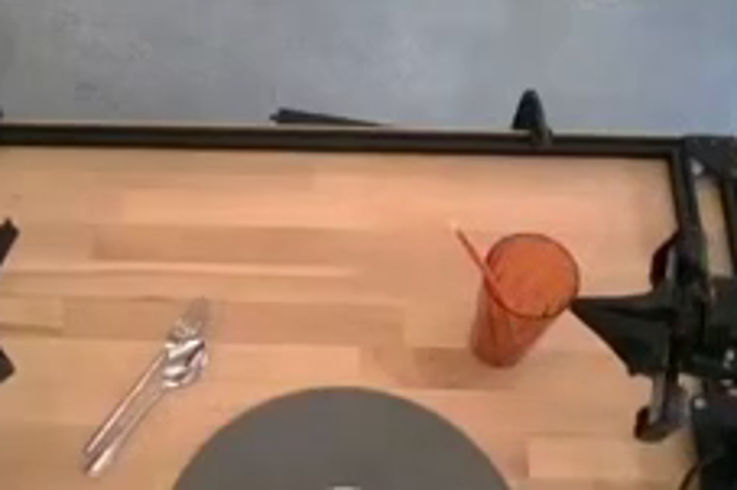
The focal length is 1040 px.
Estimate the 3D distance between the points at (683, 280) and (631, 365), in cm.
8.6
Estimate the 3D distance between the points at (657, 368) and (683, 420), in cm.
5.6
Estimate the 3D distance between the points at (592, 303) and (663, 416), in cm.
11.3
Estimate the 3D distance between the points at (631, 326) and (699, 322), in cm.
5.3
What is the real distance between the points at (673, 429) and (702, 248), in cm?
16.4
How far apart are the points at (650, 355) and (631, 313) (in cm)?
4.5
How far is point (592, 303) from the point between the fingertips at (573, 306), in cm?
1.6
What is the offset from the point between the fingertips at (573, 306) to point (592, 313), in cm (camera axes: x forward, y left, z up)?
-1.0, -1.3, -0.5
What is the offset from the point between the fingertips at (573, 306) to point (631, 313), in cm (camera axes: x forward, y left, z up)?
-0.2, -4.8, -0.5
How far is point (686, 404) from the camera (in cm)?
81.0
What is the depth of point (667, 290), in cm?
84.9
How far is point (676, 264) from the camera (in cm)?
88.9
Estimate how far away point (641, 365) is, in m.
0.851
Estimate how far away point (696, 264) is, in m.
0.862
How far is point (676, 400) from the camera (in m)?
0.808
